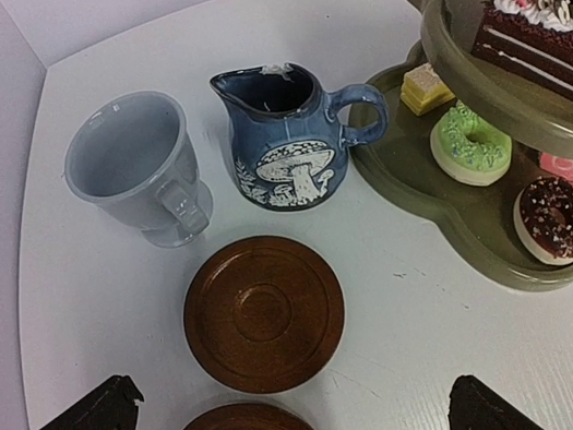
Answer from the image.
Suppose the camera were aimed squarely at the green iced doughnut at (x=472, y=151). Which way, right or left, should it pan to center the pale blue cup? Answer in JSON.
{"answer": "left"}
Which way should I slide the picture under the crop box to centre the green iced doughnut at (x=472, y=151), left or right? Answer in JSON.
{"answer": "left"}
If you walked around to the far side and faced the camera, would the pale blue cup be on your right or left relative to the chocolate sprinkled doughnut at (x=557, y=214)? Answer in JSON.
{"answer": "right"}
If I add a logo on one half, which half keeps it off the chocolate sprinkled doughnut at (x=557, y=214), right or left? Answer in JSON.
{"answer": "left"}
